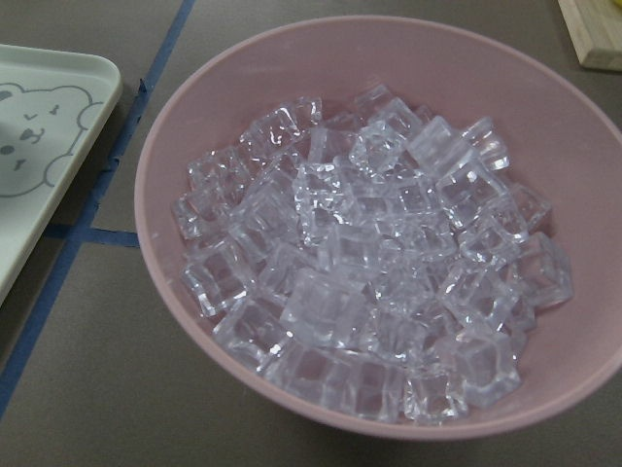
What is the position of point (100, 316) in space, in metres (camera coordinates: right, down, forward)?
(-0.113, 0.043, 0.243)

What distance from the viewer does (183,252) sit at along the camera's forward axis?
183 millimetres

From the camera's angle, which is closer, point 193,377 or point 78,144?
point 193,377

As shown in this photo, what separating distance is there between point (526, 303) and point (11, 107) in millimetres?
355

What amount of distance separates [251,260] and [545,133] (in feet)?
0.518

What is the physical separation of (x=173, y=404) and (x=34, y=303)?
0.098 m

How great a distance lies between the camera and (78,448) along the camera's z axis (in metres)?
0.208

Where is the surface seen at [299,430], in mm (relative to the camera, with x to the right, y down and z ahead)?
(-6, 93, 215)

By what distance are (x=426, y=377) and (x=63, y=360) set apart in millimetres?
179

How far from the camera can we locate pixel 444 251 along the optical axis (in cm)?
20.9

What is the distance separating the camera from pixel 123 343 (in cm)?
23.5

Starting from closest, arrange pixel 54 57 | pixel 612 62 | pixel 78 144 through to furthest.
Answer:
pixel 78 144 < pixel 54 57 < pixel 612 62

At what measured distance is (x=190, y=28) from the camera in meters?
0.383

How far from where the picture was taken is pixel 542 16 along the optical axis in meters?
0.414

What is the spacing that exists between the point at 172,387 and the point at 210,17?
315 mm

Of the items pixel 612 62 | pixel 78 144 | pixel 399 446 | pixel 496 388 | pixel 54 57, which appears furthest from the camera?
pixel 612 62

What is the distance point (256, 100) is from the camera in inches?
9.23

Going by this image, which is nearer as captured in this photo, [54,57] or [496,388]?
[496,388]

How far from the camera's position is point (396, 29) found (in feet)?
0.772

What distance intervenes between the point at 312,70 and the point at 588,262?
6.45 inches

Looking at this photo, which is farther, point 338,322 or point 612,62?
point 612,62

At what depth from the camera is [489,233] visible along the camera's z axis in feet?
0.671

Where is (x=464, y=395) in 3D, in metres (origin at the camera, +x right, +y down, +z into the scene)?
(0.058, 0.061, 0.173)
